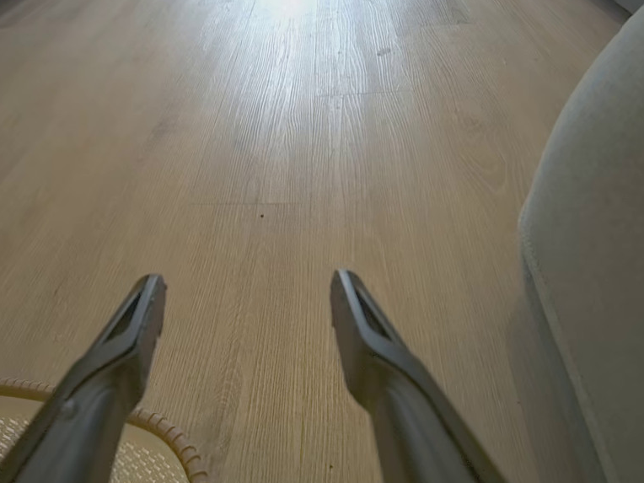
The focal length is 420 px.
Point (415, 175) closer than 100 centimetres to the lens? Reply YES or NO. YES
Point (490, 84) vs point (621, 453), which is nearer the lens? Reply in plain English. Point (621, 453) is nearer the lens.
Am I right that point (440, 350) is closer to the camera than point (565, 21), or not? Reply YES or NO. YES
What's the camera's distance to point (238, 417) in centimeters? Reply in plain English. Depth: 40.4 centimetres.
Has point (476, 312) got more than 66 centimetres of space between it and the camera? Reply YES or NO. NO
